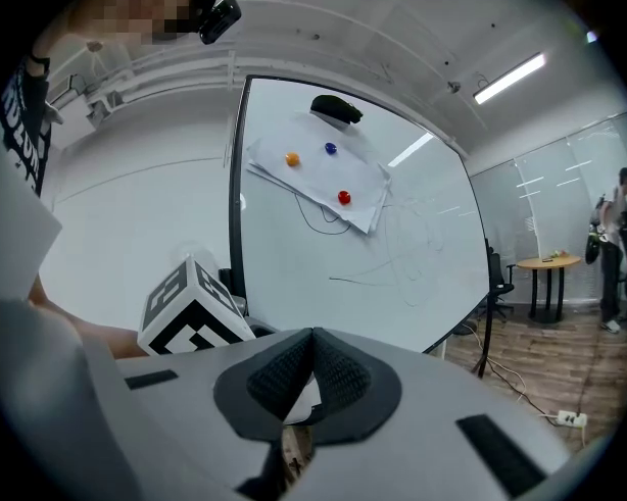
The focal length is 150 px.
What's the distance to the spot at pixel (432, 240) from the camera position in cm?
roughly 40.9 centimetres
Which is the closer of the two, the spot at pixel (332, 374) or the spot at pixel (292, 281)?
the spot at pixel (332, 374)
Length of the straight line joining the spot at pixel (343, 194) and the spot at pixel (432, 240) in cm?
roughly 33.2 centimetres
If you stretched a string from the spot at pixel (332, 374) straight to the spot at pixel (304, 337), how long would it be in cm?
roughly 2.9 centimetres
